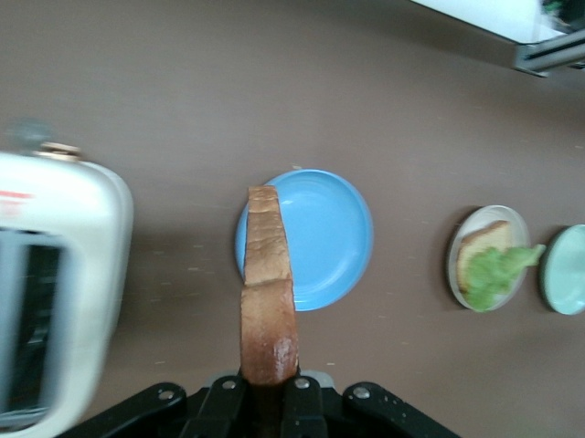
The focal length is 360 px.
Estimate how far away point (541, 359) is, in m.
0.784
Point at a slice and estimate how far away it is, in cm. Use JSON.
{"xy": [496, 234], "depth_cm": 64.4}
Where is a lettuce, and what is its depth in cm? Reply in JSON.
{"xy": [492, 273], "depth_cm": 61.4}
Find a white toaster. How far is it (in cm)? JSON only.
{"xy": [66, 207], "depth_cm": 25.2}
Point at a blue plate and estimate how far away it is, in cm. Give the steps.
Position in the image: (325, 213)
Edge pixels: (311, 170), (341, 296)
Apparent size = sqrt((341 - 311)^2 + (296 - 170)^2) = 130 px
Physical size: about 18.9 cm
Distance = focal length * physical size / apparent size = 360 * 18.9 / 130 = 52.3 cm
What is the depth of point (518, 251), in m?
0.646
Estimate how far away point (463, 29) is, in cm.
57.6
